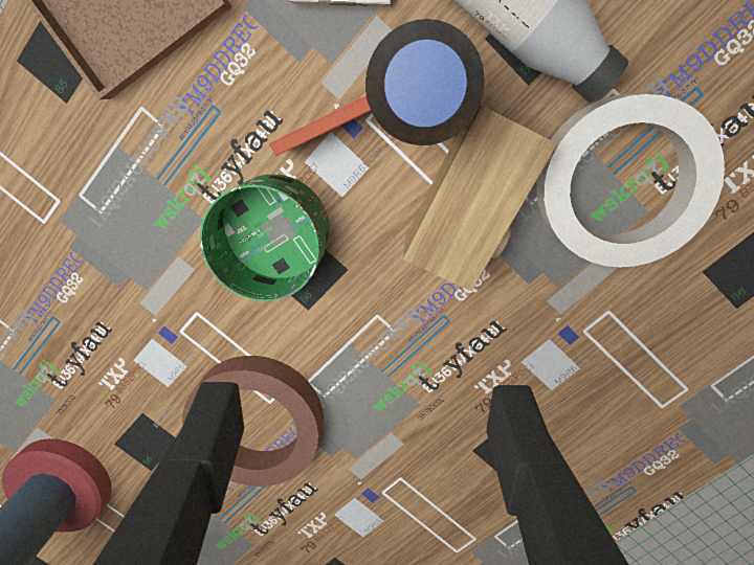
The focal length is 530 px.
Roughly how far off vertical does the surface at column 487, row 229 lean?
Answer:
90°.
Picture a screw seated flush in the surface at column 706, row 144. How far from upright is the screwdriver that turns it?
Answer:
0°.
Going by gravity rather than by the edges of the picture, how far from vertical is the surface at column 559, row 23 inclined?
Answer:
89°.
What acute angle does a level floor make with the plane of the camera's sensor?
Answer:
21°.
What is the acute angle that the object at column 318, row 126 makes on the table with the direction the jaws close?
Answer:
26°.
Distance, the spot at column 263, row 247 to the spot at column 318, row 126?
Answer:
10.4 cm.
